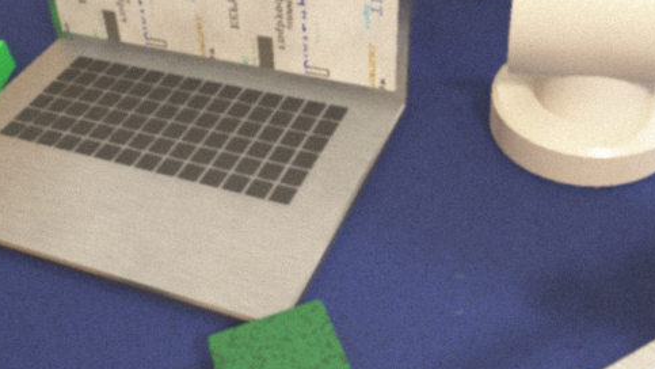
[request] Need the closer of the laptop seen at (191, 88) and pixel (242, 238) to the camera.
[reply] pixel (242, 238)
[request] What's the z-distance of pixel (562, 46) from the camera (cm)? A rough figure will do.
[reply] 48cm
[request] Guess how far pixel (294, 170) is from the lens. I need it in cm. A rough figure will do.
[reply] 55cm
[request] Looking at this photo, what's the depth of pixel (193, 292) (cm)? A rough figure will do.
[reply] 48cm
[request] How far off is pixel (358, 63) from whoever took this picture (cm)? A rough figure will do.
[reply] 60cm
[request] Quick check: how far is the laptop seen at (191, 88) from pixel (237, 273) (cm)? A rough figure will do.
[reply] 21cm
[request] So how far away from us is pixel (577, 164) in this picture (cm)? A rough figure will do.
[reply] 52cm
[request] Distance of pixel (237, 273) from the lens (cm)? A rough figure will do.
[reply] 49cm
